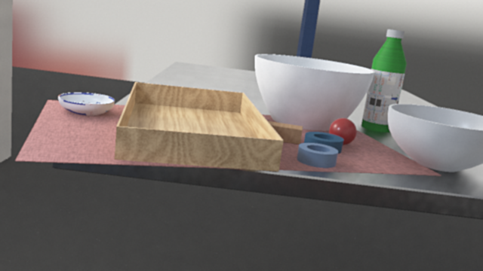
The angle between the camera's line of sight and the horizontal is 14 deg.
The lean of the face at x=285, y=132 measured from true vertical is 1 deg.
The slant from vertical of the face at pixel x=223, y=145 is 0 deg.
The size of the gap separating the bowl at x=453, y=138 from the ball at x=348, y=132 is 50 millimetres.
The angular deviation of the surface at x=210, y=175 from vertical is 0 deg.
